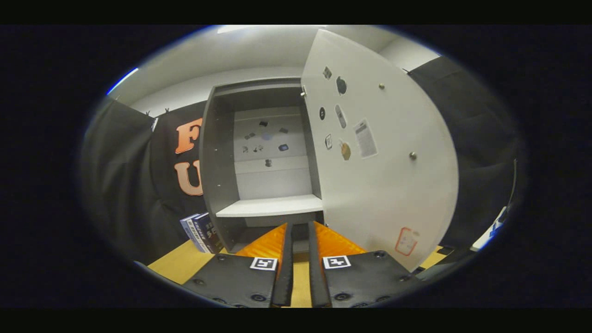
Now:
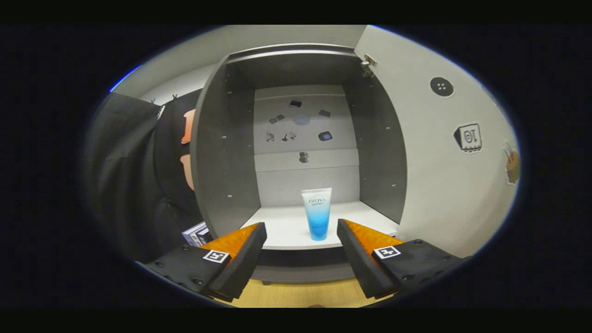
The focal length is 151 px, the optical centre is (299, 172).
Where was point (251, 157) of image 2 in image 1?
[232, 163]
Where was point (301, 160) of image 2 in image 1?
[267, 165]
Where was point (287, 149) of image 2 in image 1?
[257, 157]
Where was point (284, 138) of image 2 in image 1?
[254, 150]
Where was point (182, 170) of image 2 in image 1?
[176, 176]
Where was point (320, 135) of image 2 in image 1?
[279, 147]
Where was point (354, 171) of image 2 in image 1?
[306, 172]
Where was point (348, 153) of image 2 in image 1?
[300, 159]
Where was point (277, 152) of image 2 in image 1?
[250, 160]
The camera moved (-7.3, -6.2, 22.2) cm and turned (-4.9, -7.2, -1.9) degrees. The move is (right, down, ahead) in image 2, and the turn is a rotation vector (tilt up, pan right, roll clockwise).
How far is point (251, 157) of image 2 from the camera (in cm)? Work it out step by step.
In image 1: (232, 163)
Lens distortion: small
Corrected for the turn = (232, 163) rotated by (4.9, 7.2, 1.9) degrees = (254, 149)
Disparity in y = 149 - 157 = -8 px, too small to triangulate
Estimated depth ≈ 53.0 cm
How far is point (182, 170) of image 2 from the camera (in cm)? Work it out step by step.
In image 1: (176, 176)
Lens distortion: too large to triangulate
Estimated depth ≈ 81.4 cm
